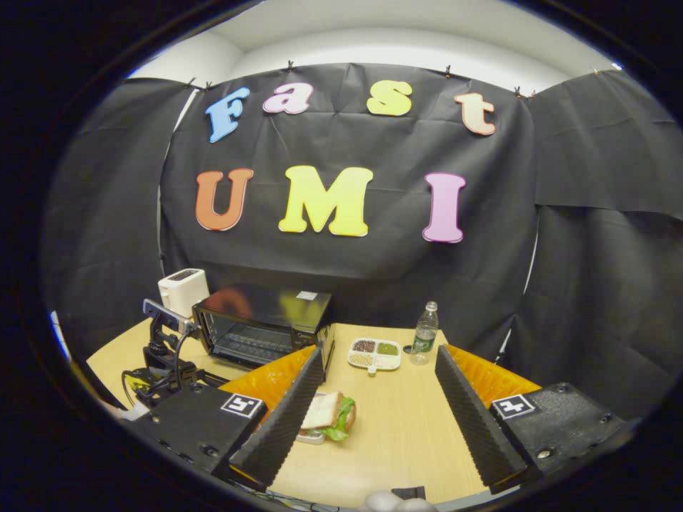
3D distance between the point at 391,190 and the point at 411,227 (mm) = 178
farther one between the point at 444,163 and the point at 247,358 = point at 444,163
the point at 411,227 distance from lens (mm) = 804
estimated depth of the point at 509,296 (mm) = 775
